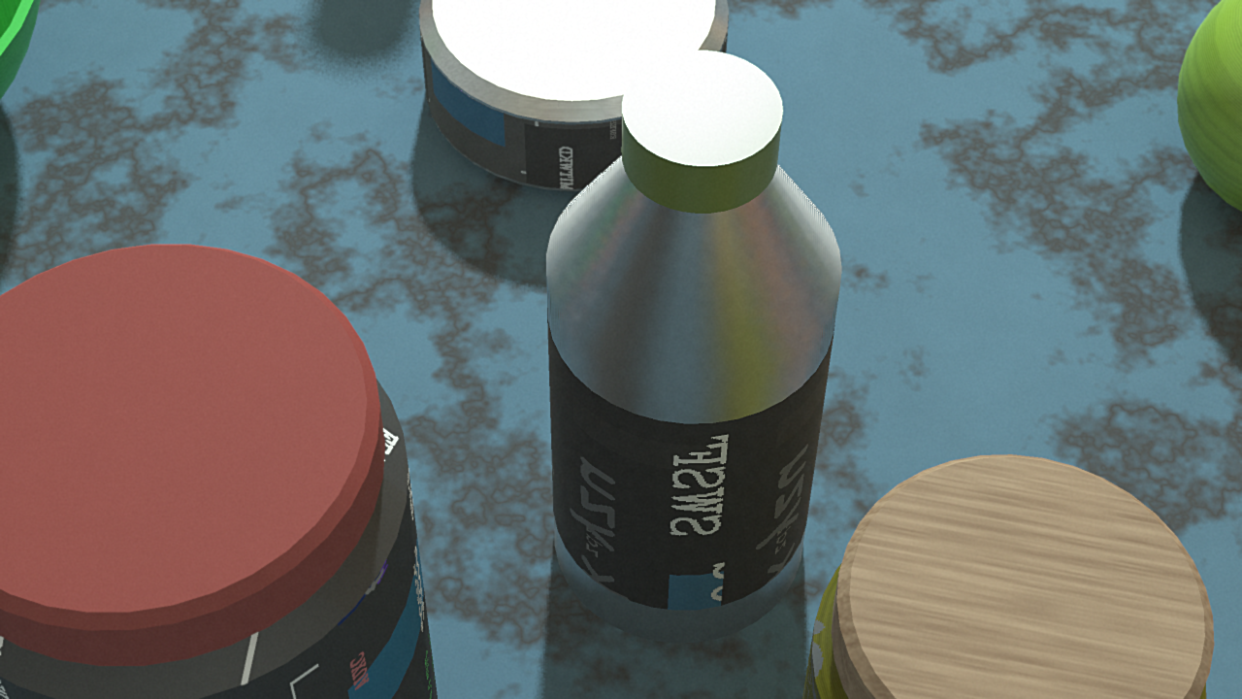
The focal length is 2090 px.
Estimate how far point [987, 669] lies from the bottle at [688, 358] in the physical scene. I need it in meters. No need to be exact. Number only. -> 0.09
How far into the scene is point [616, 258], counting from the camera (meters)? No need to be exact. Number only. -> 0.40
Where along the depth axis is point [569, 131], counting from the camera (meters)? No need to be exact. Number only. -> 0.55
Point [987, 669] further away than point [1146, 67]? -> no
